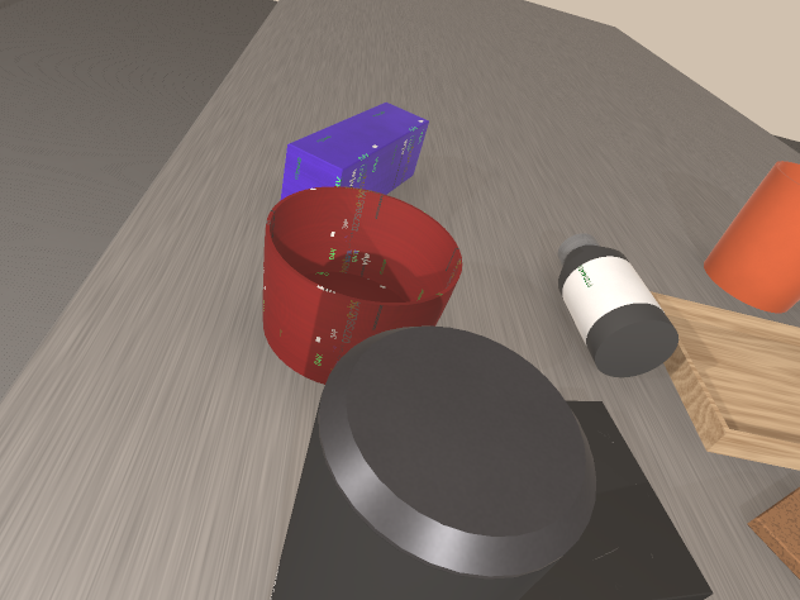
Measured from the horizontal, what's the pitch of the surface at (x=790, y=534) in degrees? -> 0
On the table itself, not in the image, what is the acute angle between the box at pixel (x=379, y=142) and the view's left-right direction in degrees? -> 63
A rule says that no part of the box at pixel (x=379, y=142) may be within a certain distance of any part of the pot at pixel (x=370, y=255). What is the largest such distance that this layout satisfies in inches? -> 1.5
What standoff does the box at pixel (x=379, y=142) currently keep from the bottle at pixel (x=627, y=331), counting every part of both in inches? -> 5.6
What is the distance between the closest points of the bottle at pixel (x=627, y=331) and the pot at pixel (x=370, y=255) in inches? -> 3.9
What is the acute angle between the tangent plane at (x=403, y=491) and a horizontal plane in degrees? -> 1
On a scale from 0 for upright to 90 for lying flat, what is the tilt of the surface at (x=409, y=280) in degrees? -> 4
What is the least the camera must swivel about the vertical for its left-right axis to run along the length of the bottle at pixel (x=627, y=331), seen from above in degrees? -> 85
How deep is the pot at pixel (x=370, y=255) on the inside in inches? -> 2.3
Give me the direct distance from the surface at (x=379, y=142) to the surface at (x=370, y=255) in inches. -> 4.1
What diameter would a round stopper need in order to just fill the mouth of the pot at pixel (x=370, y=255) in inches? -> 3.8
